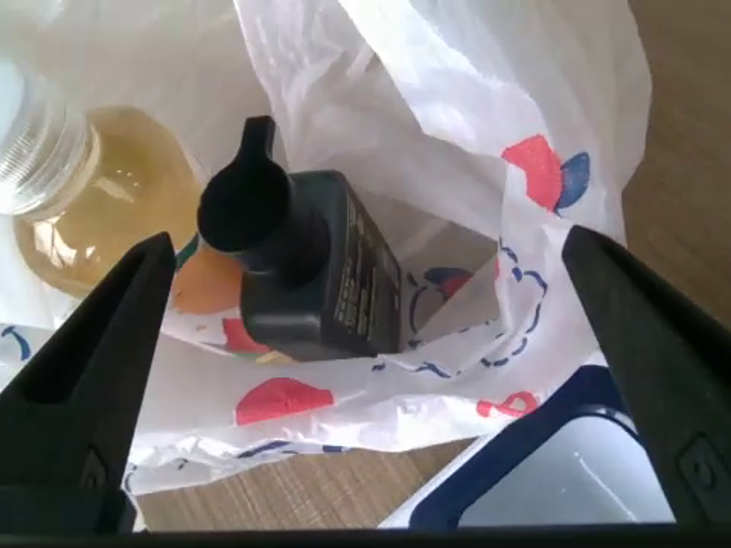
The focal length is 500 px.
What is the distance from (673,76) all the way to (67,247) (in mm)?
286

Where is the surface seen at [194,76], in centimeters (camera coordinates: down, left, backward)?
(-11.7, 10.1, -28.5)

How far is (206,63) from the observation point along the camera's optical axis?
28.2 cm

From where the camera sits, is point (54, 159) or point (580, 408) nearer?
point (54, 159)

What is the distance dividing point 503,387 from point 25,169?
0.142 m

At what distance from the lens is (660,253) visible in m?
0.230

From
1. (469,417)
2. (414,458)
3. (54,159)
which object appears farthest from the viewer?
(414,458)

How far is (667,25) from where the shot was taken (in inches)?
10.74

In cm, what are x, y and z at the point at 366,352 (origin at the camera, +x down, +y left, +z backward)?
(2.8, 0.0, -17.9)

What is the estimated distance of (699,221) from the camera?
0.231m

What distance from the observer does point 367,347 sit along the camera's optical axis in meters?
0.180

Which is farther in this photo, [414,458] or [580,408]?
[414,458]

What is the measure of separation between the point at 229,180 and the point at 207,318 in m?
0.064

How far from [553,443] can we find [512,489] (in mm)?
19

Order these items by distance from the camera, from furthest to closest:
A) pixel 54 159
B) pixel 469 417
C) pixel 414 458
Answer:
pixel 414 458 > pixel 469 417 > pixel 54 159

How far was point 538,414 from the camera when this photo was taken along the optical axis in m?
0.159

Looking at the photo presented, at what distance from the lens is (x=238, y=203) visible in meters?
0.141

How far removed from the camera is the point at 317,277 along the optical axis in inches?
6.20

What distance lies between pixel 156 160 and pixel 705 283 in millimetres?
224

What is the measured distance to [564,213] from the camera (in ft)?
0.411

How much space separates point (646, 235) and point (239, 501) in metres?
0.231

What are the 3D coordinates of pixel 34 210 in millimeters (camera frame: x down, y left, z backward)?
(-17, 89, -127)
